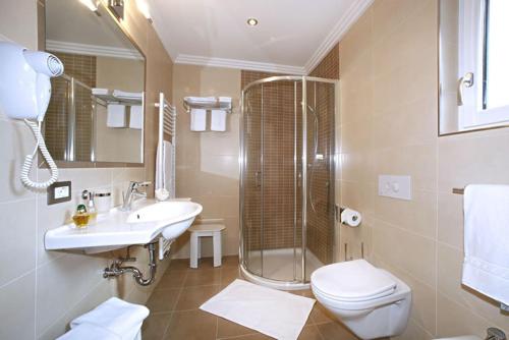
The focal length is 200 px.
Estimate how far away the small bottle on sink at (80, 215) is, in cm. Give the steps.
Opposite edges: (80, 203), (80, 227)
Actual size: about 10.1 cm
Apparent size = 227 - 203 = 24 px
Depth = focal length * actual size / apparent size = 200 * 10.1 / 24 = 84.2 cm
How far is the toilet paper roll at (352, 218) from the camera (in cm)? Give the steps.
Opposite edges: (340, 217), (362, 217)
Actual size: about 17.6 cm
Apparent size = 362 - 340 = 22 px
Depth = focal length * actual size / apparent size = 200 * 17.6 / 22 = 160.0 cm
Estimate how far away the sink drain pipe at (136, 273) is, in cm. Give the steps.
Opposite edges: (103, 270), (156, 269)
Actual size: about 30.9 cm
Apparent size = sqrt((156 - 103)^2 + (270 - 269)^2) = 53 px
Depth = focal length * actual size / apparent size = 200 * 30.9 / 53 = 116.6 cm
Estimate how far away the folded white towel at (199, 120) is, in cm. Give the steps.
Opposite edges: (198, 108), (198, 131)
Actual size: about 27.7 cm
Apparent size = 131 - 108 = 23 px
Depth = focal length * actual size / apparent size = 200 * 27.7 / 23 = 240.9 cm
